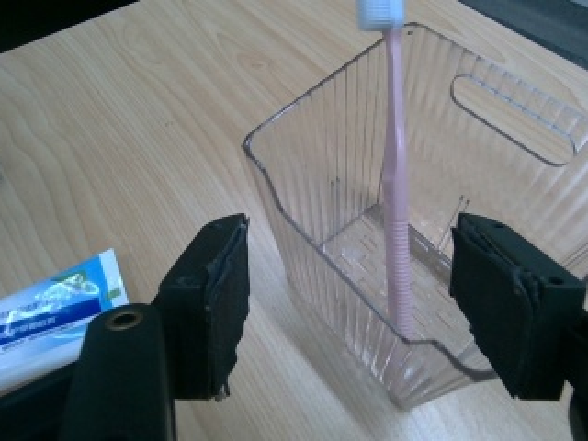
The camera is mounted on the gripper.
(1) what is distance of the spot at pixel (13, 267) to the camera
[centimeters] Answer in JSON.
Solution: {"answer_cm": 25.0}
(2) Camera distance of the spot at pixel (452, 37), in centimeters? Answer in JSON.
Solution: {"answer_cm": 34.0}
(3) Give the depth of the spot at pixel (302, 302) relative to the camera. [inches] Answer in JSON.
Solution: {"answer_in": 8.7}
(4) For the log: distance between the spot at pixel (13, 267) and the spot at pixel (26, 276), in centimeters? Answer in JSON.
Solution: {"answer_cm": 1.2}
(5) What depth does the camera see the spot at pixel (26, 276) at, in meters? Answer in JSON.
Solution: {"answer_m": 0.246}
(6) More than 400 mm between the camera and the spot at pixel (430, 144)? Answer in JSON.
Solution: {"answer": false}
